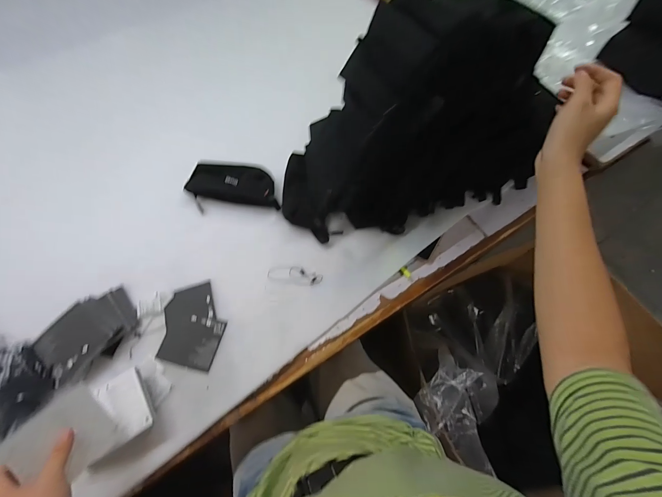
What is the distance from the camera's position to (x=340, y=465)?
39.5 centimetres

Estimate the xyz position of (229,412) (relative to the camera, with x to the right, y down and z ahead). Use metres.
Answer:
(-0.166, 0.268, 0.471)

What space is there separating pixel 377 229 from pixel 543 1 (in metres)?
0.936

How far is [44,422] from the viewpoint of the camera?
13.72 inches

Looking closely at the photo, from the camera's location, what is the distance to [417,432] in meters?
0.491

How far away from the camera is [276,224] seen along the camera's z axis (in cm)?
60.0

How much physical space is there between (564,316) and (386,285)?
0.946 ft

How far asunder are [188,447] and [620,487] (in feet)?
1.680

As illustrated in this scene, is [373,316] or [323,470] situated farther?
[373,316]

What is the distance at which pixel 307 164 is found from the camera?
61.8 centimetres

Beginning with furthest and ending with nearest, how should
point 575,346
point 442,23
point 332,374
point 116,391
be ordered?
1. point 332,374
2. point 116,391
3. point 442,23
4. point 575,346

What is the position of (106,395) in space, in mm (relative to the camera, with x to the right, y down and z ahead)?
(-341, 223, 438)

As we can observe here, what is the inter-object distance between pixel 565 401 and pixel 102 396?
59.2cm

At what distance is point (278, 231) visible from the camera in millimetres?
594

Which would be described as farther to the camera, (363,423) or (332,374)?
(332,374)

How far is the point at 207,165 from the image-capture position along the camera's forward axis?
620 millimetres

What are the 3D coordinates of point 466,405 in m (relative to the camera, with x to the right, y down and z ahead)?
(0.298, 0.344, 0.635)

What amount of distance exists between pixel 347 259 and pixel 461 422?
0.432m

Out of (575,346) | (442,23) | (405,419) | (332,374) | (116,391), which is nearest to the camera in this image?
(575,346)

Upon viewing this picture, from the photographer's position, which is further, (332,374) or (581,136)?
(332,374)

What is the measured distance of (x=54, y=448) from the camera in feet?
1.121

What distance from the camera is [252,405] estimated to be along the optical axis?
1.572 ft

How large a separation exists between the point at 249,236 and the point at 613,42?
1010 millimetres
